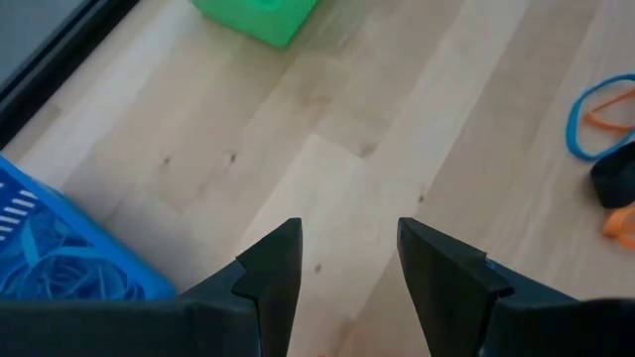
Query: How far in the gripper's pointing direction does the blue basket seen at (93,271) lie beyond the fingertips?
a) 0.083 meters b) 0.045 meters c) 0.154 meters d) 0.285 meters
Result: a
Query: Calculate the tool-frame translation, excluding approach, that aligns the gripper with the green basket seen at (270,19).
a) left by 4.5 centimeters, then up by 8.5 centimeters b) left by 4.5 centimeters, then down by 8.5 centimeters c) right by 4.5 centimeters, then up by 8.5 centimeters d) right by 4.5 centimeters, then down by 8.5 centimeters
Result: a
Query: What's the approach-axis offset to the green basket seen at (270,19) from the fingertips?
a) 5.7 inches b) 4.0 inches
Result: a
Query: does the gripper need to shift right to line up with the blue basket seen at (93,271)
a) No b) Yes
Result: a
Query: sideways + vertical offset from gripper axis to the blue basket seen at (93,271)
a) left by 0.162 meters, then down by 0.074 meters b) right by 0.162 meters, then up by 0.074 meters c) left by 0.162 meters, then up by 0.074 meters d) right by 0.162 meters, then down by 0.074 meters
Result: a
